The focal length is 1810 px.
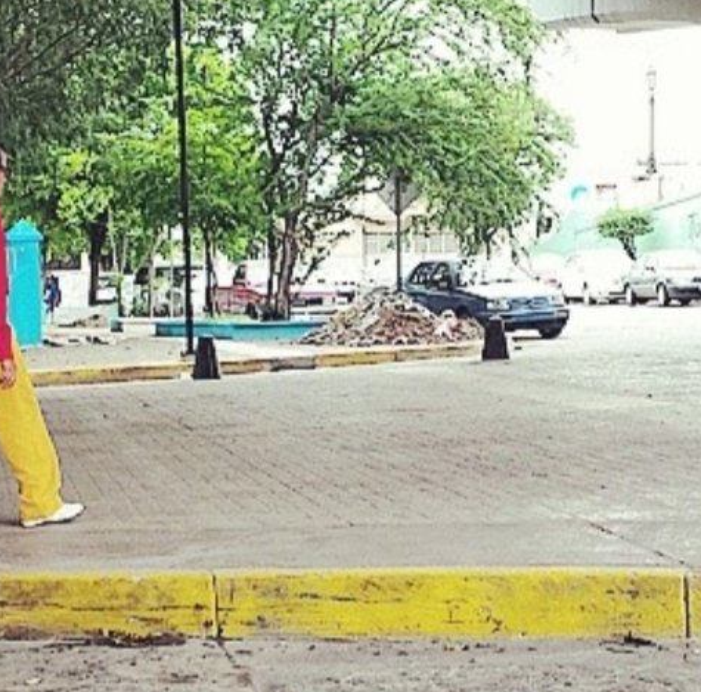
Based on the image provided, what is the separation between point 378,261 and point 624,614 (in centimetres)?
5443

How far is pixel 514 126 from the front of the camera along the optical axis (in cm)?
3223

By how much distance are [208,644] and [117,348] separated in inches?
798

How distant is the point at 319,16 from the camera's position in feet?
103

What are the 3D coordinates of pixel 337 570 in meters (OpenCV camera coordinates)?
(-0.05, 0.81, 6.55)

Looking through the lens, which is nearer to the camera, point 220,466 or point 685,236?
point 220,466

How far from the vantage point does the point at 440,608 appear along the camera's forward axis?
6426 millimetres

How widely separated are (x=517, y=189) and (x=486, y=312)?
14.1 ft

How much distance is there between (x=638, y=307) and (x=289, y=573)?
3983 centimetres

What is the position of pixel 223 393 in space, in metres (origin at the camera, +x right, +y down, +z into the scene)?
(-1.15, 0.43, 16.42)

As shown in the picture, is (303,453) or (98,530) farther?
(303,453)

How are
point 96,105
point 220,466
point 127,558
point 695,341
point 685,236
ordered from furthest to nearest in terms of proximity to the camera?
point 685,236
point 96,105
point 695,341
point 220,466
point 127,558

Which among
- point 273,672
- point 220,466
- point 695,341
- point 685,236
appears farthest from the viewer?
point 685,236

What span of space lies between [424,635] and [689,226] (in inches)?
2331

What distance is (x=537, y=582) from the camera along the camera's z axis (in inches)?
253

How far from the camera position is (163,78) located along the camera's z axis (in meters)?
31.7

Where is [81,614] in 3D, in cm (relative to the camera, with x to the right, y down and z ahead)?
(-98, 98, 654)

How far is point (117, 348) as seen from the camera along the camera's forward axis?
1040 inches

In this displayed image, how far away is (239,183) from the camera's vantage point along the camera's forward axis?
3140 centimetres

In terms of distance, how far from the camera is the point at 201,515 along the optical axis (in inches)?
323

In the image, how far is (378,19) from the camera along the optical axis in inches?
1241

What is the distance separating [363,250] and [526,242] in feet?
99.1

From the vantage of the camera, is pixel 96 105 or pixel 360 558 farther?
pixel 96 105
